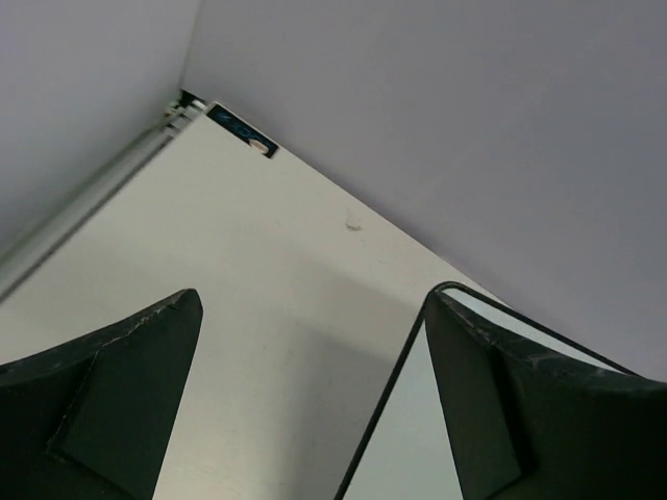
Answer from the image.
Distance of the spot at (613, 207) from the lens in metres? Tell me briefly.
The depth at the spot at (613, 207) is 0.521m.

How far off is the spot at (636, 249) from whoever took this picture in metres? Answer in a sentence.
From where the picture was taken, the spot at (636, 249) is about 0.552m away.

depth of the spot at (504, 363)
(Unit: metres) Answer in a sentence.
The image puts the spot at (504, 363) at a depth of 0.083m.

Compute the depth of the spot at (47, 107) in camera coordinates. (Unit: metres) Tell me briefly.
The depth of the spot at (47, 107) is 0.340m.

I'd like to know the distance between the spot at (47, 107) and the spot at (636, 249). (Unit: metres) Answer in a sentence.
The estimated distance from the spot at (636, 249) to the spot at (47, 107) is 0.701m.

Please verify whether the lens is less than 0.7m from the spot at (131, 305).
yep

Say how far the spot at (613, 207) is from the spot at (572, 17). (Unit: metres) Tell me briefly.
Straight-line distance, the spot at (613, 207) to the spot at (572, 17): 0.249m.

